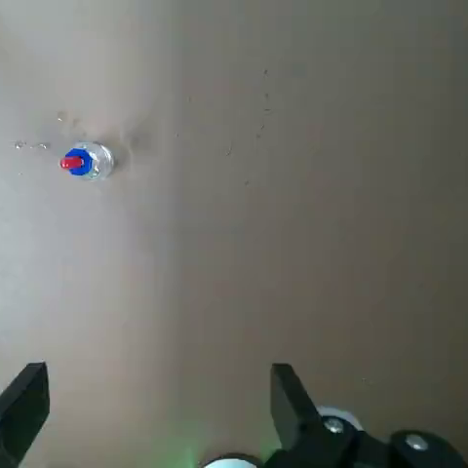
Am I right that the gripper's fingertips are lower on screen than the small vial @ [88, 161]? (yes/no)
Yes

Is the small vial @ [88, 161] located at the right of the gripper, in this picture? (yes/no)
No

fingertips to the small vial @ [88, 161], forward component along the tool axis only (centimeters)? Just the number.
35.5

